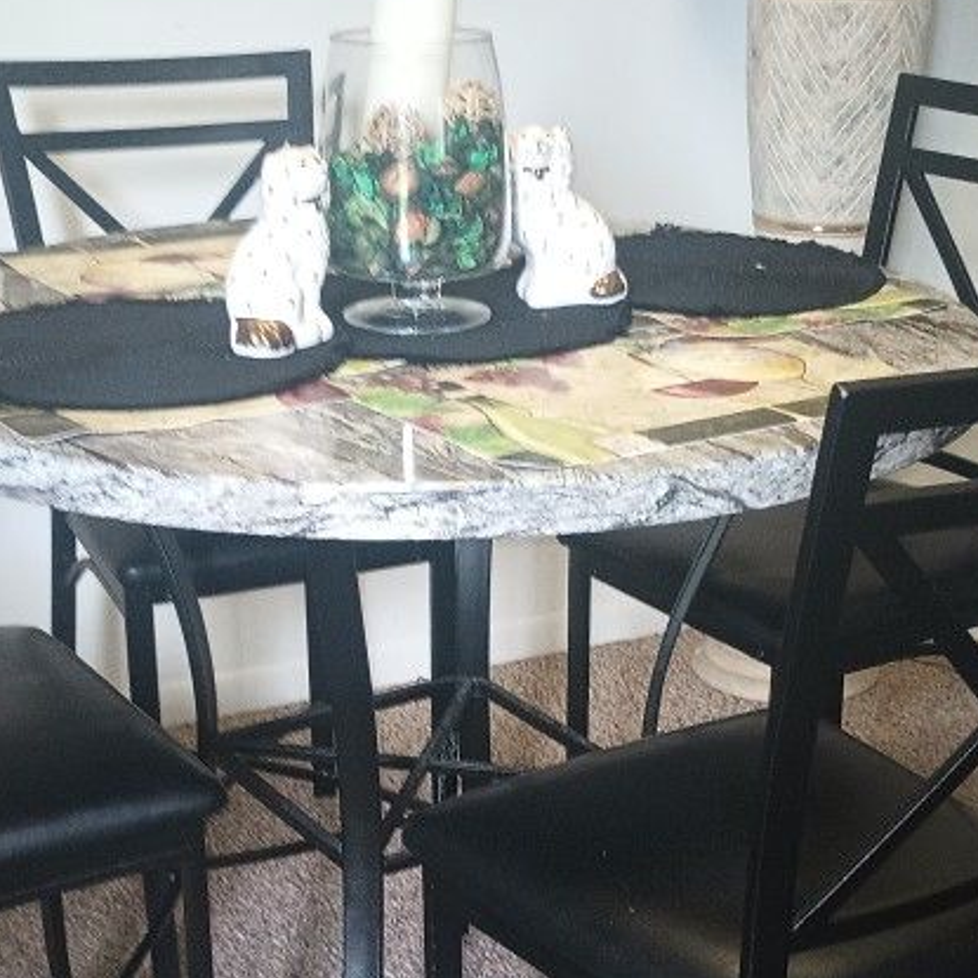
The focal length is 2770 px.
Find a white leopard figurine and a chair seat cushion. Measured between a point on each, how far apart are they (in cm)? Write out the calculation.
White leopard figurine: at (281, 262), depth ≈ 231.1 cm
Chair seat cushion: at (679, 889), depth ≈ 213.1 cm
Offset in the image plane ≈ 60.9 cm
Depth offset = 231.1 − 213.1 = 18.0 cm
Straight-line distance = √(offset in the image plane² + depth offset²) = √(60.9² + 18.0²) = 63.5 cm
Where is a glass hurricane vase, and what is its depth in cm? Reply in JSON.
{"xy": [415, 175], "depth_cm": 231.6}
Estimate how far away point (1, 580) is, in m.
3.499
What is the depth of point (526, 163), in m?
2.443
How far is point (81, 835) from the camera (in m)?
2.238
